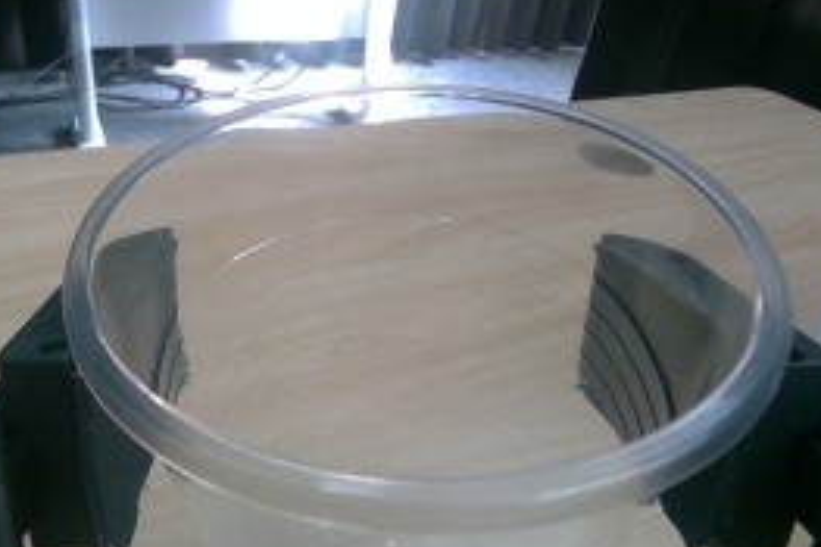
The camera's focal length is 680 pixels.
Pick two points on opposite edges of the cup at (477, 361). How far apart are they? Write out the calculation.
Physical size ≈ 6.9 cm
Opposite edges: (79, 361), (781, 361)
Apparent size = 781 - 79 = 702 px
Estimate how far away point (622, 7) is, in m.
1.333
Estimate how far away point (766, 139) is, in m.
0.491
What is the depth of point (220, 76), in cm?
208.2
